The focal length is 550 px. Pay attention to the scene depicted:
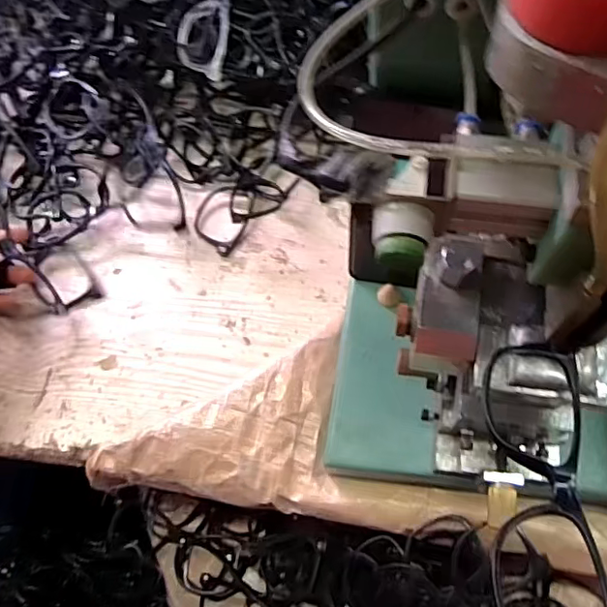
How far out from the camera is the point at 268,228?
551 millimetres

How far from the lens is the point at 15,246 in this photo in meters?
0.55

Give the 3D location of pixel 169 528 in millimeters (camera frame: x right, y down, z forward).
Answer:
(-138, 240, 635)

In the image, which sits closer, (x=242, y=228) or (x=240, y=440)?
(x=240, y=440)

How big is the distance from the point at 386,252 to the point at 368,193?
25mm

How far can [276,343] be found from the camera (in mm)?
507

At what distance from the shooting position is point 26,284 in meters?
0.56

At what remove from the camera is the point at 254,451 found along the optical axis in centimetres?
45.4

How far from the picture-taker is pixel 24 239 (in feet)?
1.82

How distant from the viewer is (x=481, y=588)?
392 mm

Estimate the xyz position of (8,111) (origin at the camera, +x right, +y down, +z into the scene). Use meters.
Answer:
(-0.281, -0.188, 0.579)

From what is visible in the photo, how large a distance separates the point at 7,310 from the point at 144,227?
13.7 cm

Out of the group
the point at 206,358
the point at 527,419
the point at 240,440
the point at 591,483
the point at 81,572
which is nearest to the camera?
the point at 527,419

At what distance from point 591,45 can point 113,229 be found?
0.52 meters

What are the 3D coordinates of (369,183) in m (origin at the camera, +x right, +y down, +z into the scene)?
(0.027, -0.048, 0.218)

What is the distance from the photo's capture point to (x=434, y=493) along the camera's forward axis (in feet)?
1.44

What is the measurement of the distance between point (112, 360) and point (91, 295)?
7.0cm

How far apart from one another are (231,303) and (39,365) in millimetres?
173

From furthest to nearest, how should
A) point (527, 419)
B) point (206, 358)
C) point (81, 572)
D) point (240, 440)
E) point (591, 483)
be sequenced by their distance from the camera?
point (81, 572) → point (206, 358) → point (240, 440) → point (591, 483) → point (527, 419)

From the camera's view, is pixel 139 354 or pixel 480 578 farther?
pixel 139 354

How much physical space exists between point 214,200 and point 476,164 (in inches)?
15.51

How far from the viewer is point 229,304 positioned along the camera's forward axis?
52.8cm
